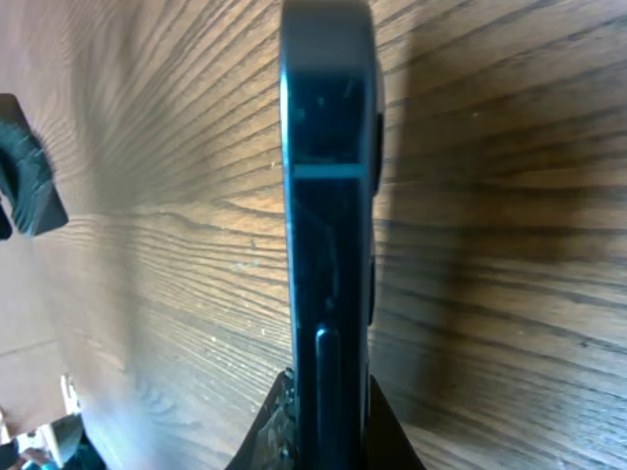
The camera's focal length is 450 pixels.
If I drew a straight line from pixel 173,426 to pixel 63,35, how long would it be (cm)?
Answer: about 33.8 cm
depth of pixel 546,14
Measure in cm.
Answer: about 9.2 cm
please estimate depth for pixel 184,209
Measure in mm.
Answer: about 265 mm
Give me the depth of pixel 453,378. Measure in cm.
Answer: about 13.6 cm
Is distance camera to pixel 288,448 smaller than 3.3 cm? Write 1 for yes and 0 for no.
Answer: 0
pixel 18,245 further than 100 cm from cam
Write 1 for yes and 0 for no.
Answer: 0
